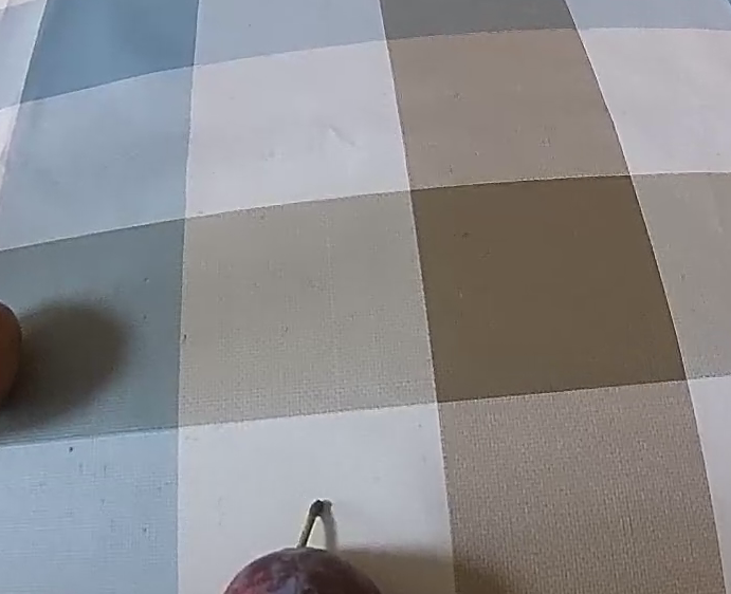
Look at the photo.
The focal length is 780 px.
Input: Depth estimate for the spot at pixel column 170, row 146, please.
Output: The camera is 9.3 inches from the spot at pixel column 170, row 146.
Input: Is the spot at pixel column 438, row 53 nearer than 20 inches to the camera or not?
Output: yes
Input: what depth is the spot at pixel column 215, row 278 at
Output: Depth: 8.3 inches.
Input: If I drew a straight line from the spot at pixel column 673, row 301 to the spot at pixel column 215, row 278, how long would it be?
Output: Approximately 4.8 inches.
